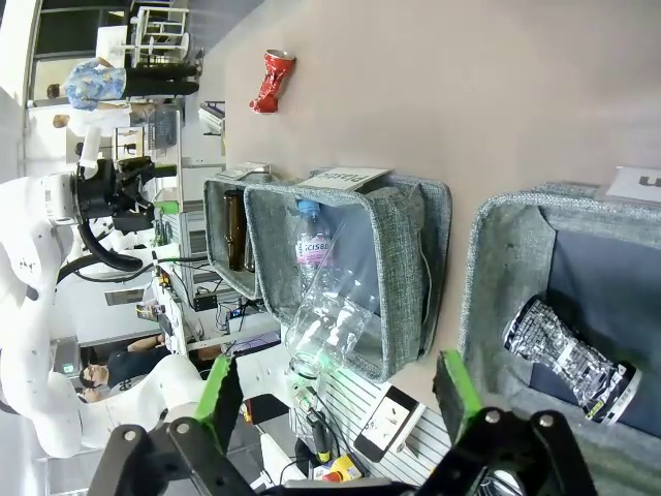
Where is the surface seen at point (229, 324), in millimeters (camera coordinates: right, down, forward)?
(-719, 512, 2568)

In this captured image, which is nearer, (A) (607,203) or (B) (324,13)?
(A) (607,203)

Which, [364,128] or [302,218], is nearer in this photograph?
[364,128]

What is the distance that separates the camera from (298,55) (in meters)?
0.585

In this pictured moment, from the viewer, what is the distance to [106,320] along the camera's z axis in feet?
15.397

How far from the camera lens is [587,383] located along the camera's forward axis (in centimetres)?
23.1

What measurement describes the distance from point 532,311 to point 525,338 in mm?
23

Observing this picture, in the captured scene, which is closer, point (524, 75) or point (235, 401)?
point (235, 401)

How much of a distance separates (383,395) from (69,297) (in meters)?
5.294

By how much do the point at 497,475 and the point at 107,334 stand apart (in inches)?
220.71

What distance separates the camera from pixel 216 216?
0.874 m

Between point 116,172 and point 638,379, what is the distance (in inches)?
26.89

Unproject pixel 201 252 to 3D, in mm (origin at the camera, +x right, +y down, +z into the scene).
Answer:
(-806, -5, 2244)

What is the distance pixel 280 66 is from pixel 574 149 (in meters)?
0.496

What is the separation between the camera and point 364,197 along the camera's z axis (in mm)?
338

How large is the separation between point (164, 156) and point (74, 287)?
3636 mm

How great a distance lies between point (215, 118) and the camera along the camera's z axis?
283.8 centimetres

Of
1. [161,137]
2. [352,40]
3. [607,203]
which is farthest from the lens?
[161,137]

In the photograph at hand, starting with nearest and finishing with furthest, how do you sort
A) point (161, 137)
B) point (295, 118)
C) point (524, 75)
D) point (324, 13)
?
point (524, 75), point (324, 13), point (295, 118), point (161, 137)

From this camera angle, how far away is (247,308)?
2.598 meters

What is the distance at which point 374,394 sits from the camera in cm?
76.9

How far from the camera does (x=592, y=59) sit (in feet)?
0.743

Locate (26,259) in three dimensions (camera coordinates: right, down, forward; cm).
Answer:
(-47.7, 1.0, 44.6)
